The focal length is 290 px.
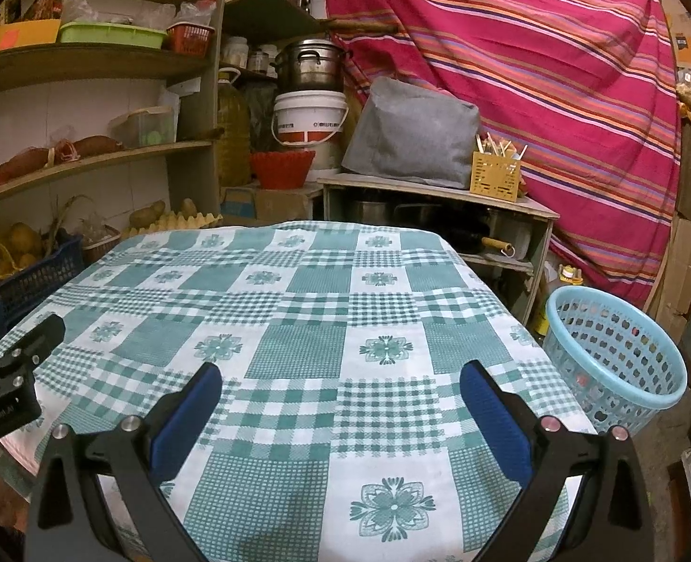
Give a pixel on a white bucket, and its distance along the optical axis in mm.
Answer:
[310, 117], 981 mm

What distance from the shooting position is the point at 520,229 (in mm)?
817

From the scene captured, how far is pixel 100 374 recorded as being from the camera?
19.6cm

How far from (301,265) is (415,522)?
1.236 feet

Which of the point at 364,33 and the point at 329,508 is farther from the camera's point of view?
the point at 364,33

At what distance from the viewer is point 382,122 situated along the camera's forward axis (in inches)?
34.58

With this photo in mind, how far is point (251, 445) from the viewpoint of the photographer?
167 millimetres

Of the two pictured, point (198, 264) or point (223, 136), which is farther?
point (223, 136)

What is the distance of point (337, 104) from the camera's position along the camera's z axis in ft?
3.26

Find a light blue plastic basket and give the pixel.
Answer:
(617, 345)

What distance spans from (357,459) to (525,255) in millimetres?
929

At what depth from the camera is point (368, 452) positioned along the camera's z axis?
166mm

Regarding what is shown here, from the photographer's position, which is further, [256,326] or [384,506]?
[256,326]

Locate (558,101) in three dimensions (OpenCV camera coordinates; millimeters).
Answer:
(900, -743, 793)

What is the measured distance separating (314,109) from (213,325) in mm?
974

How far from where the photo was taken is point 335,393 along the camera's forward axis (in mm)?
214

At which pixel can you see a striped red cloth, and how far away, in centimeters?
[527, 62], 77.0 centimeters

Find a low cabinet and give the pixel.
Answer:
[438, 208]

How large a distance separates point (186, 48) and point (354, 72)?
75.9cm

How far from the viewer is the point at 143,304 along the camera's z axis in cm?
31.6

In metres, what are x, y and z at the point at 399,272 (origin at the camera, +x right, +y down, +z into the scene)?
(0.079, -0.012, 0.422)
